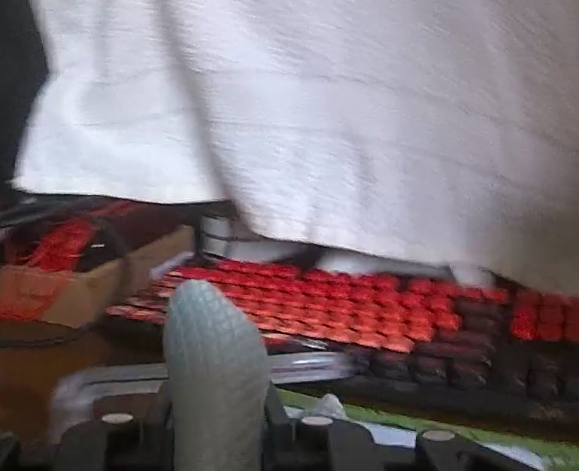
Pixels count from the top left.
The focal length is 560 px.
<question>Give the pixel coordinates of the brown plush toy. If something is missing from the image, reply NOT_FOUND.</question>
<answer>NOT_FOUND</answer>
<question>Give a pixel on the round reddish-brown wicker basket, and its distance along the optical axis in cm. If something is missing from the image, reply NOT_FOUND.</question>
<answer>NOT_FOUND</answer>
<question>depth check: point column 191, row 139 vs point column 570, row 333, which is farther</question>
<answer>point column 191, row 139</answer>
